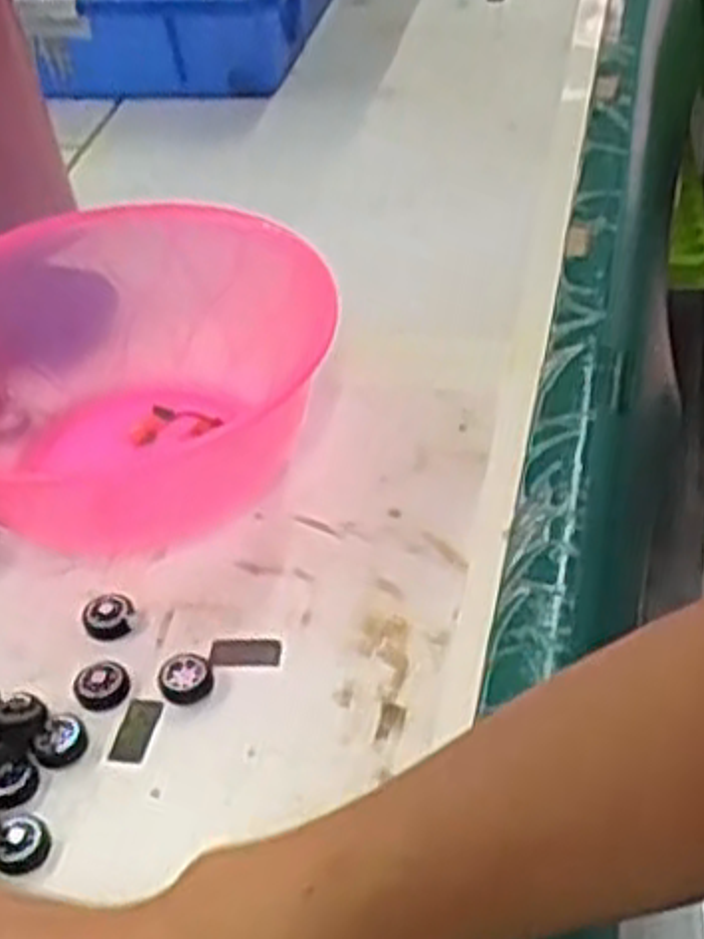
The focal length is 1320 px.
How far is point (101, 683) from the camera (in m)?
0.497
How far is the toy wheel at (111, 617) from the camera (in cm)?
52.9
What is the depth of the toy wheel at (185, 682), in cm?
49.9
